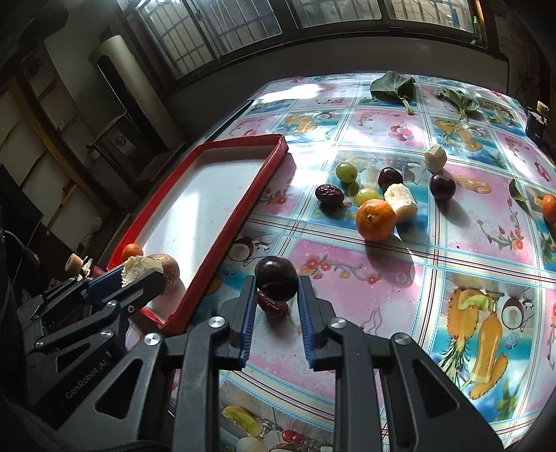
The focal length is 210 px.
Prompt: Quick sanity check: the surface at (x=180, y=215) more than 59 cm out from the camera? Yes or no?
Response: No.

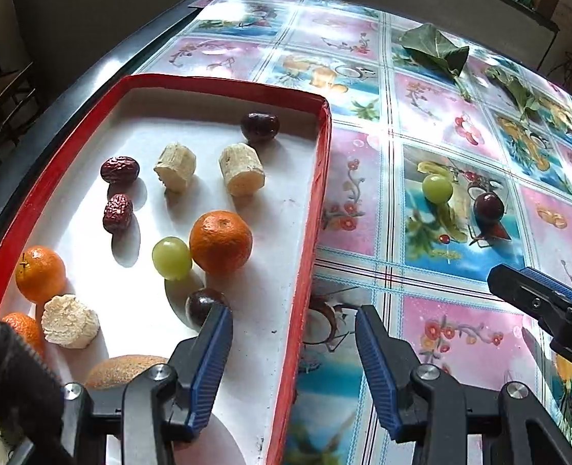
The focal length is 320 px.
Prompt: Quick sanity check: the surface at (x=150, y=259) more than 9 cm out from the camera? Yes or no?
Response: Yes.

